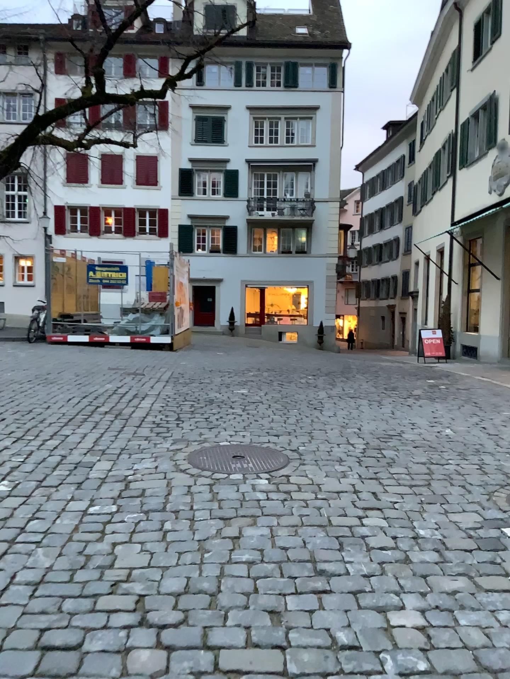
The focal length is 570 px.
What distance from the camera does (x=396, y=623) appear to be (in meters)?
2.23

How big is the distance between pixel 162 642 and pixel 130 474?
186cm

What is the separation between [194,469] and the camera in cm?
402

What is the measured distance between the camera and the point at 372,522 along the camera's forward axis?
3146 mm

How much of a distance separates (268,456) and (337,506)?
1058 millimetres

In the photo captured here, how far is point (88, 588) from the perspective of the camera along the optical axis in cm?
243

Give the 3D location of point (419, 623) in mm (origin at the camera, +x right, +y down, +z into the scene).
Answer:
(656, 1154, 2238)

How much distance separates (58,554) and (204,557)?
27.8 inches

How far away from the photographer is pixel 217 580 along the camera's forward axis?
8.23ft

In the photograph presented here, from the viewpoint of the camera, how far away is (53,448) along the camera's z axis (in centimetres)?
438

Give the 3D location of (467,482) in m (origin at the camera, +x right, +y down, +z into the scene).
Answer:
(1.45, 1.03, 3.85)

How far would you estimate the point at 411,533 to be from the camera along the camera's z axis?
9.94ft

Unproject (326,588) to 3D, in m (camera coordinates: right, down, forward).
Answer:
(0.32, 1.12, 2.46)

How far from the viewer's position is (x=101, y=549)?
2.79 meters

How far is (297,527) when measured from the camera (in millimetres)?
3059
